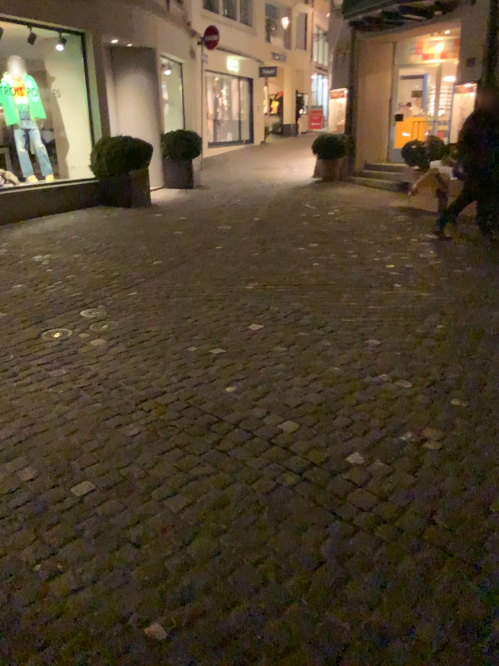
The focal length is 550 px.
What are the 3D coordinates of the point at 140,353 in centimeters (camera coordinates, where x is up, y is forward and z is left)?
(-18, 347, 68)

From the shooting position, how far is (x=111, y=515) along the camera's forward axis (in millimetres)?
2018

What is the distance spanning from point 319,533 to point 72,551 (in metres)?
0.85

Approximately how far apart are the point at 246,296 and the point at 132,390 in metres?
1.81

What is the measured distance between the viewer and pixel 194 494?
2.13 metres

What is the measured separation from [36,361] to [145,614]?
84.2 inches

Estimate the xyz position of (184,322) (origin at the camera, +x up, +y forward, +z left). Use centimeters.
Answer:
(2, 400, 47)

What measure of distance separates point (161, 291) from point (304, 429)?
2520 mm

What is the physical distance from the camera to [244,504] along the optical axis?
208cm

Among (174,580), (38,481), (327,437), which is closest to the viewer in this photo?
(174,580)

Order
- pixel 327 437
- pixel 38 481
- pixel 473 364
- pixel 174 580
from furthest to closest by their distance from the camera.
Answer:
pixel 473 364 > pixel 327 437 > pixel 38 481 > pixel 174 580

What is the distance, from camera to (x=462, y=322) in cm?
395

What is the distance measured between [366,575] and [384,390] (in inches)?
52.8

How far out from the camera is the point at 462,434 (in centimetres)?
255

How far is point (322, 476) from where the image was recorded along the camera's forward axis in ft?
7.37

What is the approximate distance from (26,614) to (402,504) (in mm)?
1334

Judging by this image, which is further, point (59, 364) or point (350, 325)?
point (350, 325)

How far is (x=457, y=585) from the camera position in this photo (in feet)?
5.63

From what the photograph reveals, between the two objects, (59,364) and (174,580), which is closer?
(174,580)

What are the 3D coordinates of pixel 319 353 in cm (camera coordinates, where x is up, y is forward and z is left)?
(-18, 343, -45)

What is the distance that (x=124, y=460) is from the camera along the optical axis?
236cm

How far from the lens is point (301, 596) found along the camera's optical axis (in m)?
1.66

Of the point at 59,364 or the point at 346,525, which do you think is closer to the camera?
the point at 346,525
